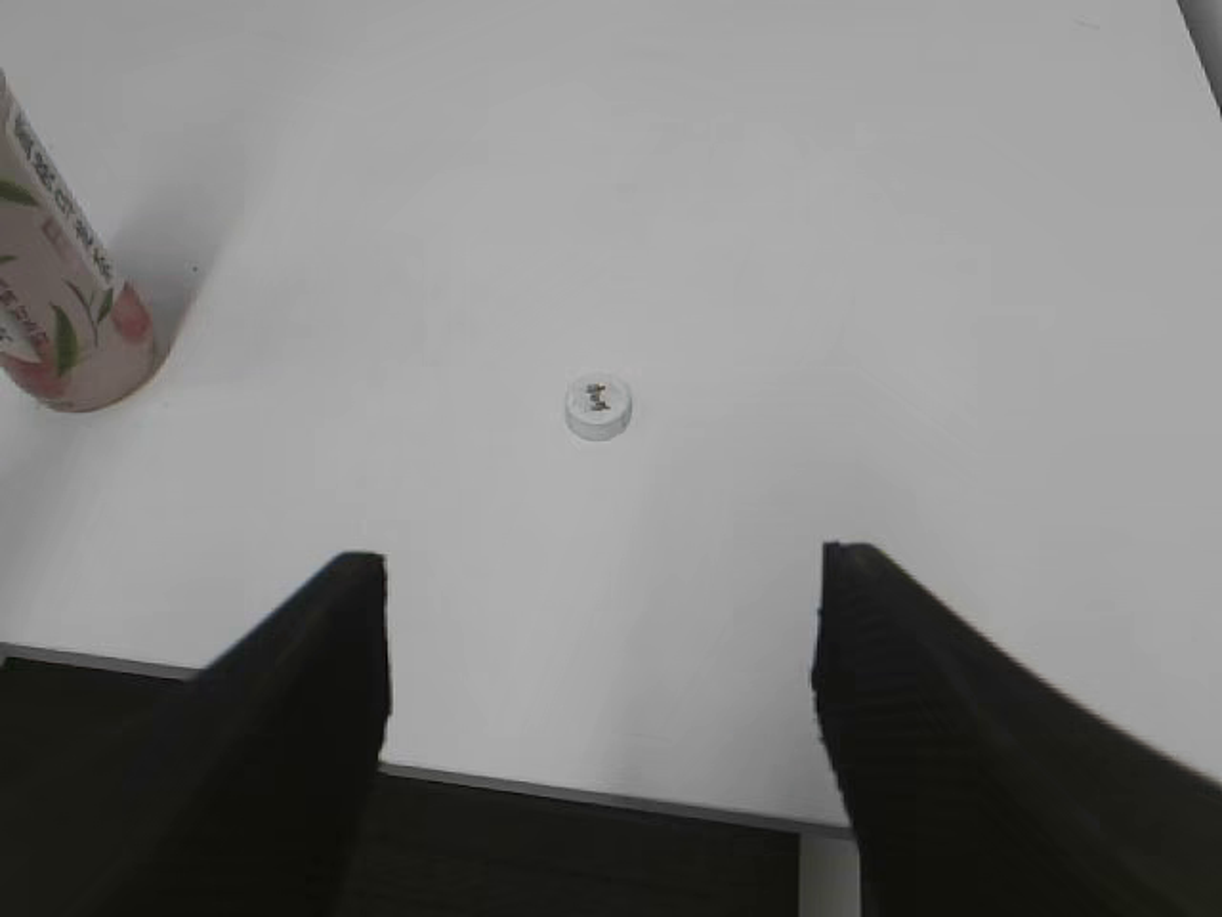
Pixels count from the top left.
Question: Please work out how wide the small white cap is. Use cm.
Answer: 2.9 centimeters

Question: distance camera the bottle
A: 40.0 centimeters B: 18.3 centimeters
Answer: A: 40.0 centimeters

